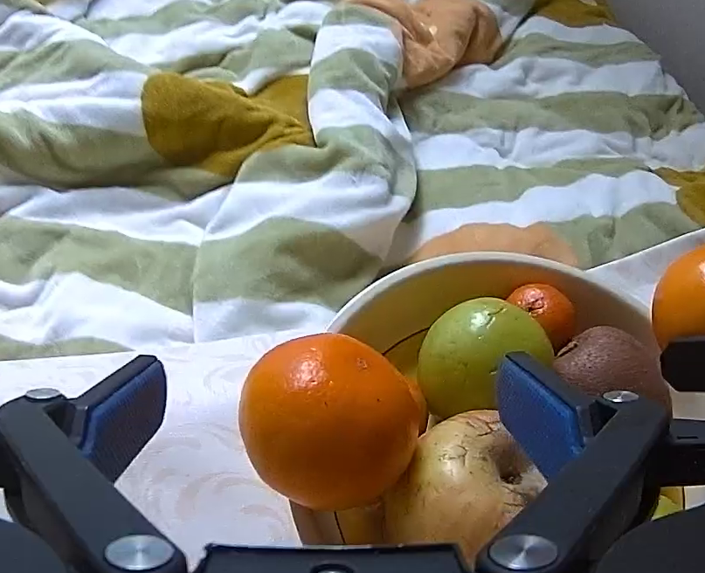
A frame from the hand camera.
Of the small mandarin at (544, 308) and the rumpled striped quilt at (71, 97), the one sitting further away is the rumpled striped quilt.
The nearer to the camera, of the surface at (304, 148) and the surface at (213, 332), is the surface at (213, 332).
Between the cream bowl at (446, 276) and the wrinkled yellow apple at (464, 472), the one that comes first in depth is the wrinkled yellow apple.
